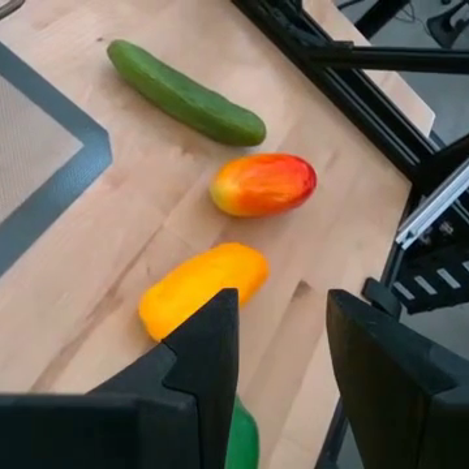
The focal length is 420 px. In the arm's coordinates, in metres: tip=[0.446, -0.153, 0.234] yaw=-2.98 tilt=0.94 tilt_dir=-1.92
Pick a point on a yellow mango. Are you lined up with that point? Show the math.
Yellow mango: pixel (201, 287)
Spot straight below the gripper: (71, 385)
Error right in the picture: about 0.070 m
Error up in the picture: about 0.068 m
Picture right, in the arm's axes = (cos(yaw), sin(yaw)) = (cos(-2.98), sin(-2.98)) = (-0.987, -0.161)
Picture up, in the arm's axes = (-sin(yaw), cos(yaw)) = (0.161, -0.987)
Move = error right * picture right + error up * picture up = 0.070 * (-0.987, -0.161) + 0.068 * (0.161, -0.987) = (-0.058, -0.078) m
Goal = tip + move = (0.446, -0.153) + (-0.058, -0.078) = (0.388, -0.231) m
Distance to move = sqrt((-0.058)^2 + (-0.078)^2) = 0.097 m
Lined up (within 0.02 m)? 0.097 >= 0.02, so no
